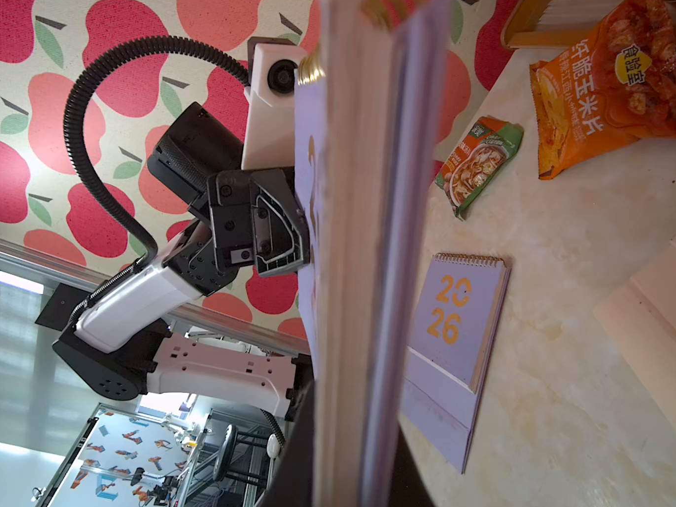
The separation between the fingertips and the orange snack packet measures 333 millimetres.
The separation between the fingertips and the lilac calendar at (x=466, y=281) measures 370 millimetres.
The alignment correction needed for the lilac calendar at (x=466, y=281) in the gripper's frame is 158 millimetres right and 178 millimetres down.
